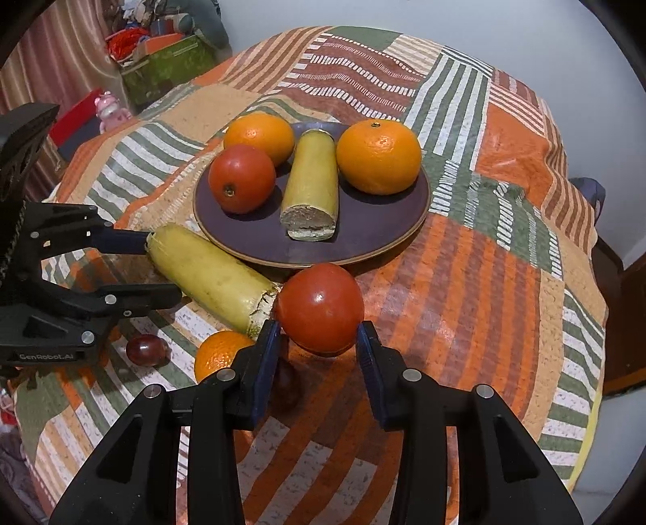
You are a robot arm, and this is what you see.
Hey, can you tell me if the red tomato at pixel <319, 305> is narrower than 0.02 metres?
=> no
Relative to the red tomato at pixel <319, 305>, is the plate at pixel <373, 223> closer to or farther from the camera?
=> farther
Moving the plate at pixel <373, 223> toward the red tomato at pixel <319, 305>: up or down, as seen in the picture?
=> down
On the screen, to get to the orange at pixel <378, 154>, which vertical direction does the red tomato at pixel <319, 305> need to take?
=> up
